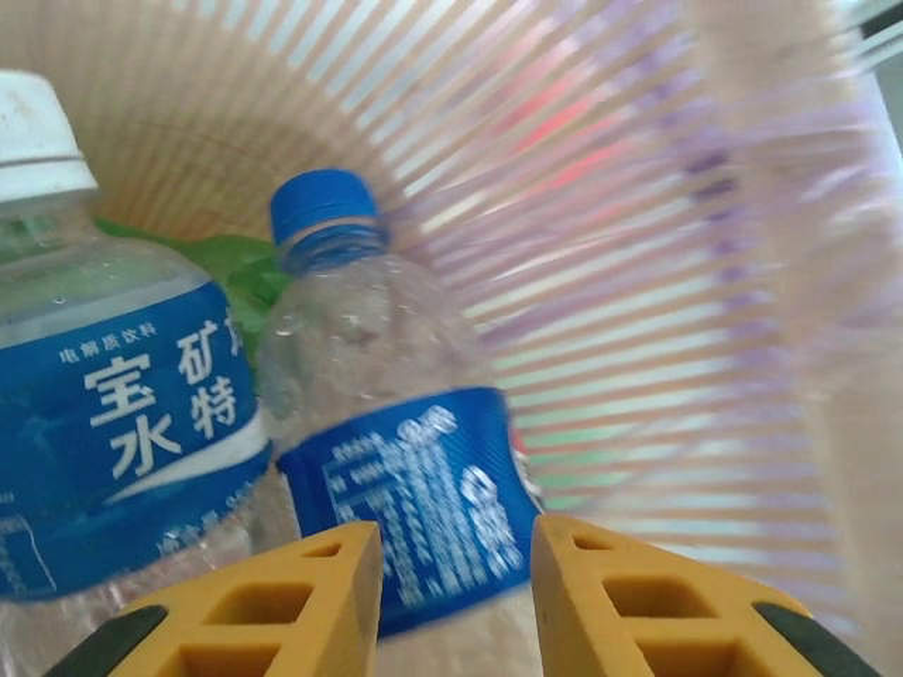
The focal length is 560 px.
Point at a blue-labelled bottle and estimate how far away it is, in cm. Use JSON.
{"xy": [387, 415], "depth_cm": 11.8}
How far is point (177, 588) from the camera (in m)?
0.07
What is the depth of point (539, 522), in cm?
8.5
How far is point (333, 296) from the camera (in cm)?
13.9
